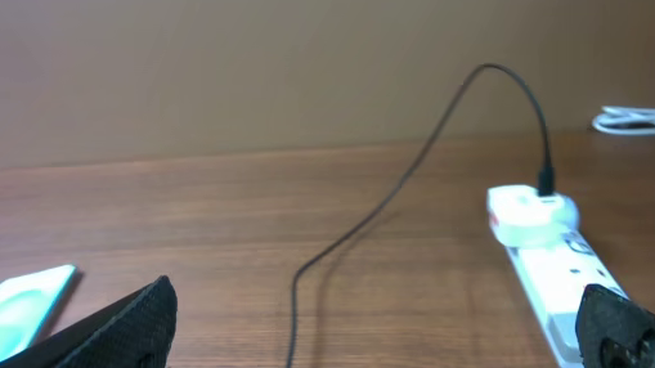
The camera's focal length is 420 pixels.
The remaining forward travel before the fingers are even with the white adapter seen at 533,221 is 219 mm.
To reach the white adapter seen at 533,221, the hand has to go right.
